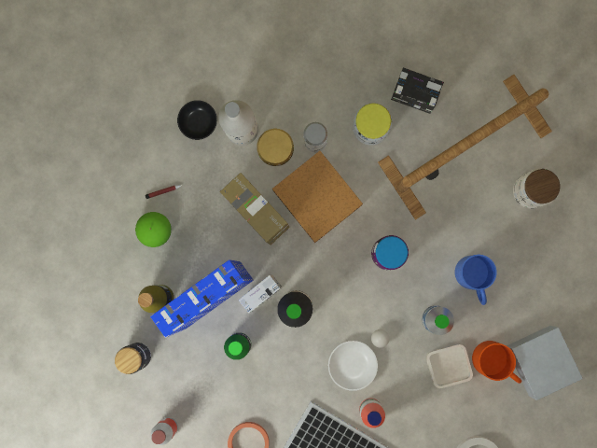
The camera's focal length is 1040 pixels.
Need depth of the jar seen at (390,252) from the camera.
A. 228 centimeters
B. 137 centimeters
A. 228 centimeters

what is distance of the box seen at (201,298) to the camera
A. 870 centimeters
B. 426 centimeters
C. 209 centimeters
C. 209 centimeters

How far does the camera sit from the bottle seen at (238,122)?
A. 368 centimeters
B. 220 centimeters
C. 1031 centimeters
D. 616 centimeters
B. 220 centimeters

